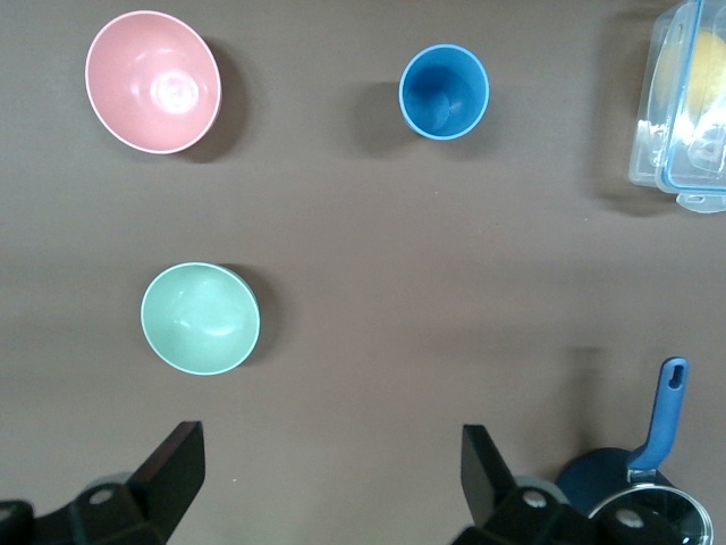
Input: Guess how far point (x=276, y=469) is from the lens.
[A] 61.0 centimetres [B] 132.5 centimetres
Output: A
Input: Less than 20 centimetres from the camera: is that where point (x=706, y=112) is?
[A] No [B] Yes
Output: A
Input: Given point (x=439, y=81) and point (x=427, y=348), return the one closer to the camera.
[A] point (x=439, y=81) [B] point (x=427, y=348)
Output: A
Input: Estimate how far from the lens point (x=522, y=177) is.
[A] 32.5 centimetres [B] 52.7 centimetres
Output: B
Input: Tell me the distance from the viewpoint to point (x=61, y=266).
[A] 105.2 centimetres [B] 14.0 centimetres [C] 27.5 centimetres [D] 53.8 centimetres
Output: D
